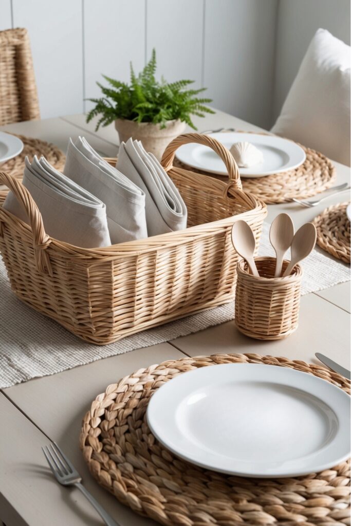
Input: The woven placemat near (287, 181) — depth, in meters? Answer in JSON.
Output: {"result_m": 2.12}
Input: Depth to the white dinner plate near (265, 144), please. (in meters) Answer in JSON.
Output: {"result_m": 2.30}
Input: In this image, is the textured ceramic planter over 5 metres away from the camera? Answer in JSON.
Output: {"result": false}
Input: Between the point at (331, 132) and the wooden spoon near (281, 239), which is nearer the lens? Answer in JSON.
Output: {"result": "wooden spoon near (281, 239)"}
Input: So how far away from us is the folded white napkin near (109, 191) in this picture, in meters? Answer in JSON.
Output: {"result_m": 1.61}
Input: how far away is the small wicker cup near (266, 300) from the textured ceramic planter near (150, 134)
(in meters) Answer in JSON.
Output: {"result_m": 0.70}
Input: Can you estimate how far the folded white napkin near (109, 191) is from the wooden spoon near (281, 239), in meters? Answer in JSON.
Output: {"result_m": 0.28}
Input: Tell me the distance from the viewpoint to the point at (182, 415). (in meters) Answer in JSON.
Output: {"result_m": 1.39}
